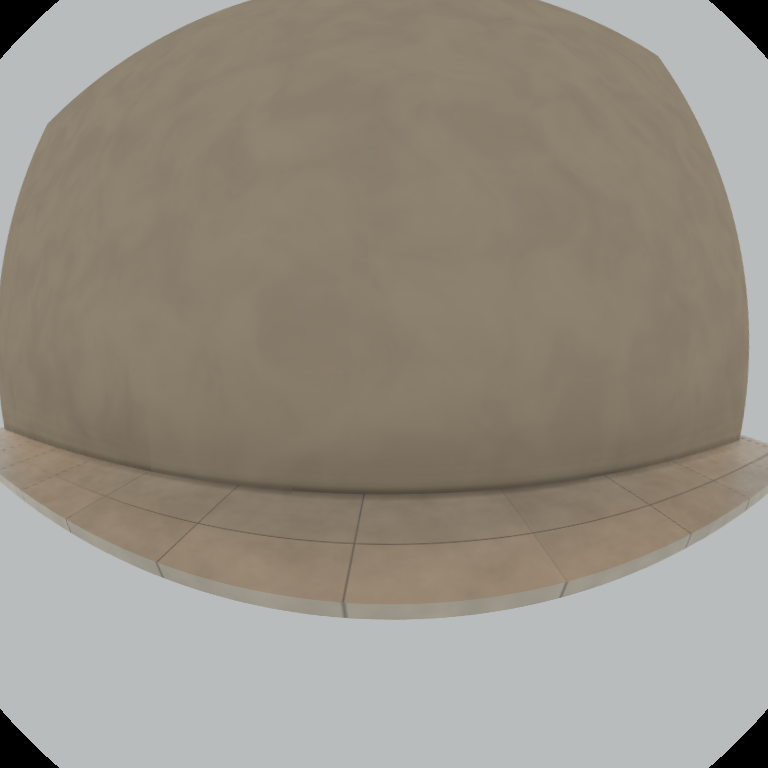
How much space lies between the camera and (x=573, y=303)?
2.739 ft

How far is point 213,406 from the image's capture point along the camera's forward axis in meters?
0.909

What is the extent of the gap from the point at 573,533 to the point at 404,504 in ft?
1.620

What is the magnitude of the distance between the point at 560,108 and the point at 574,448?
1.378 meters

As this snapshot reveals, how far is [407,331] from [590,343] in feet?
2.051

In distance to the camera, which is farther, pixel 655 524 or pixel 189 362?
pixel 189 362

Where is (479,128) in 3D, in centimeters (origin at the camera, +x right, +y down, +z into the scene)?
(33.8, -90.4, 76.6)

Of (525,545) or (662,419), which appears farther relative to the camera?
(662,419)

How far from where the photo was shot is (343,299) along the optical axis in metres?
0.858

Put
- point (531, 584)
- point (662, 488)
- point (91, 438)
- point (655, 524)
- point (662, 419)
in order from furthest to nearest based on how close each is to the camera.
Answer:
point (91, 438)
point (662, 419)
point (662, 488)
point (655, 524)
point (531, 584)

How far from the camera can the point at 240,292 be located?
0.862m

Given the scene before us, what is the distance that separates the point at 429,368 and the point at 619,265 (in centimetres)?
82.2

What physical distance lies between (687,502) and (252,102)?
2.154m

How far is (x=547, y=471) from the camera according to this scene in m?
0.904

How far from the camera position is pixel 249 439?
3.012 feet

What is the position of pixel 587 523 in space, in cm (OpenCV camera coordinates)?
(55.5, 38.0, 63.6)

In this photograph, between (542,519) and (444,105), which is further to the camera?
(444,105)

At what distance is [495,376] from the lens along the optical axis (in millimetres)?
872

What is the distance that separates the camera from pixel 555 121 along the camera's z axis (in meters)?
0.740

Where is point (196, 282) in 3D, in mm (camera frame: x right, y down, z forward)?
(-641, -347, 860)

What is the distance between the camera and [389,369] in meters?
0.878

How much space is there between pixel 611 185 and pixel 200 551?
1790 mm

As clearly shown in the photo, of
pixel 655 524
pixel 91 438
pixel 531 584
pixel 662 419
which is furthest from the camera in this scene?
pixel 91 438
